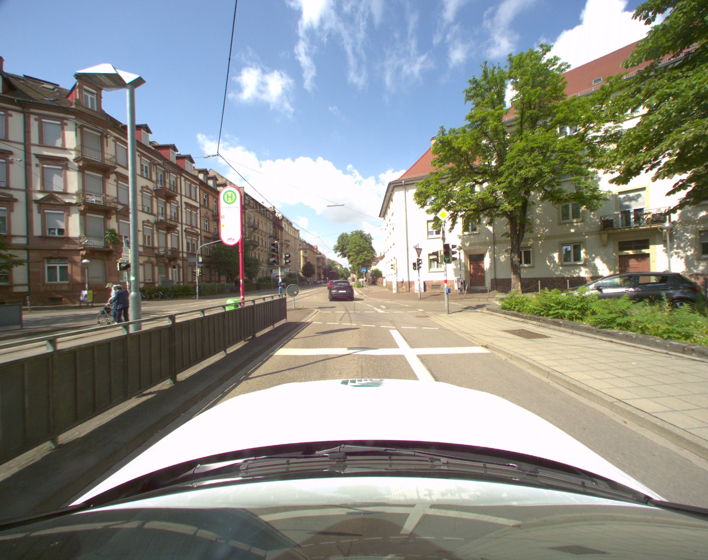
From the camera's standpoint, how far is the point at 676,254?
15672mm

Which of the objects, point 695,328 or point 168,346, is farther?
point 695,328

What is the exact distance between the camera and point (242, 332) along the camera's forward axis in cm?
590

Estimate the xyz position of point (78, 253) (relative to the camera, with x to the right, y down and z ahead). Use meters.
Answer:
(-23.25, -2.05, 21.99)

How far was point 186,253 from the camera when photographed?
112 feet

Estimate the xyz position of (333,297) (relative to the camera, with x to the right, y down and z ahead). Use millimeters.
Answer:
(-1785, 1296, 18389)

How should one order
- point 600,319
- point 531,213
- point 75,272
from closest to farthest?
point 600,319, point 531,213, point 75,272

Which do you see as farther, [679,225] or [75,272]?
[75,272]

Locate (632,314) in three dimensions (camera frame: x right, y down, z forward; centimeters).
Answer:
(600, 78, 582)

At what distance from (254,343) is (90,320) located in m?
11.0

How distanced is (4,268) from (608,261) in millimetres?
40615

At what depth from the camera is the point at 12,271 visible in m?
20.4

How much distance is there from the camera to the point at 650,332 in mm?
5404

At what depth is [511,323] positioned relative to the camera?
8491 millimetres

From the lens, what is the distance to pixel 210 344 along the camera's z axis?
4653 millimetres

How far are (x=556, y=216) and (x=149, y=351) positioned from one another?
949 inches

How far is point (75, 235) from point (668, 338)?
3412cm

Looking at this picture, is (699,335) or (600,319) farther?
(600,319)

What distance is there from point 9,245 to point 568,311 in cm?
3165

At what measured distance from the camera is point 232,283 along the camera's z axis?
38.8 meters

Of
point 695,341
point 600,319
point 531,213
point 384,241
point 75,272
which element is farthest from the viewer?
point 384,241

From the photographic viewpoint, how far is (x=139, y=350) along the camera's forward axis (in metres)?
3.18

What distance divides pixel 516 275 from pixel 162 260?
112 ft
